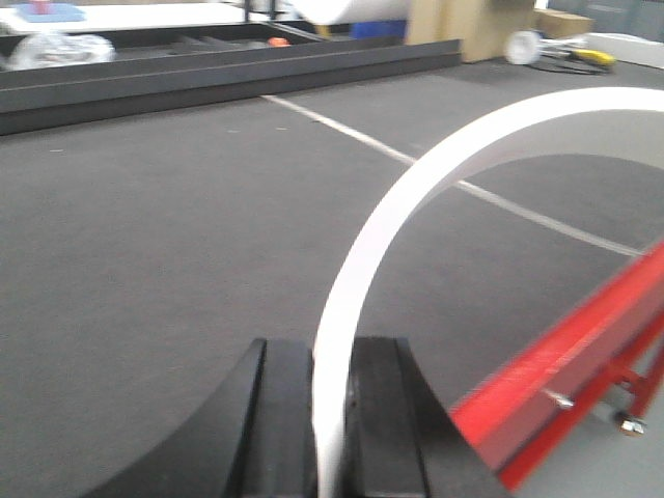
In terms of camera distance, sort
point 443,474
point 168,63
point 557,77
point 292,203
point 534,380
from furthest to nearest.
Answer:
point 557,77 > point 168,63 > point 292,203 > point 534,380 > point 443,474

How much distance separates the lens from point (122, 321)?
542mm

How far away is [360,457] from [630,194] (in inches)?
38.12

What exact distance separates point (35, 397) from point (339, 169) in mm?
612

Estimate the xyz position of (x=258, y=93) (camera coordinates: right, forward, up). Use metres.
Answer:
(-0.152, 1.264, 0.318)

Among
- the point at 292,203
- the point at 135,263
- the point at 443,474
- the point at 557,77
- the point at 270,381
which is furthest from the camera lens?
the point at 557,77

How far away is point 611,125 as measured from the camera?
17.4 cm

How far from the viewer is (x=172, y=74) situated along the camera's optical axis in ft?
3.641

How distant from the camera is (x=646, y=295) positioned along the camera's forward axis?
565 millimetres

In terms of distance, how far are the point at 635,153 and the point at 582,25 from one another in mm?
2313

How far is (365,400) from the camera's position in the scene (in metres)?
0.096

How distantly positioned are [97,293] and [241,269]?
0.540 feet

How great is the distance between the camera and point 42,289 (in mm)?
581

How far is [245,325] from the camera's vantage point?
549 mm

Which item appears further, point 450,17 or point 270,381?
point 450,17

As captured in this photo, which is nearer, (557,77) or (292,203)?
(292,203)

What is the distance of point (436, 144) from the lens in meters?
1.046

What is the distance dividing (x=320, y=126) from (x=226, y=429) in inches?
42.02

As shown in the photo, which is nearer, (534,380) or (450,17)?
(534,380)

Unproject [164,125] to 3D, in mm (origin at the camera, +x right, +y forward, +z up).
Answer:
(-326, 1078, 206)

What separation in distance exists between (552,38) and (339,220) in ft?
6.113

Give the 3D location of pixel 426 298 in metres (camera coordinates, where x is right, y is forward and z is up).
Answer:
(0.125, 0.607, -0.087)

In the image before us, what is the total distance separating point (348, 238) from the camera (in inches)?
28.44
